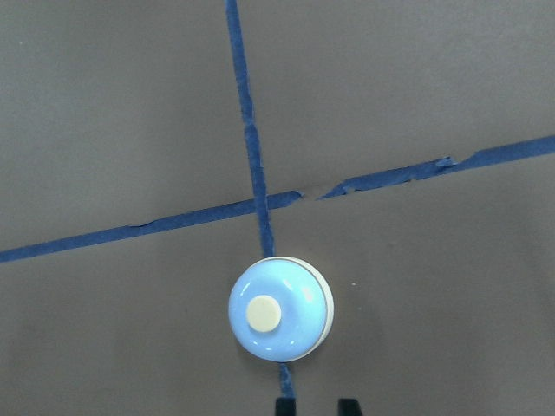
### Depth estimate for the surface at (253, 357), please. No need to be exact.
About 266 millimeters

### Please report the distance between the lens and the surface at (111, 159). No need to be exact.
About 325 millimeters

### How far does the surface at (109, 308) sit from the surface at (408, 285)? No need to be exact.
About 219 millimeters

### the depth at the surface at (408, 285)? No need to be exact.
About 243 millimeters

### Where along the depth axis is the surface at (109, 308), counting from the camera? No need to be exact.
About 306 millimeters

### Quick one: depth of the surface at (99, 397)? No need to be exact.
About 298 millimeters

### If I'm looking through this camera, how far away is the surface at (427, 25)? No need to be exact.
About 261 millimeters

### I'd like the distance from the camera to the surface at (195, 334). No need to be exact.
About 281 millimeters

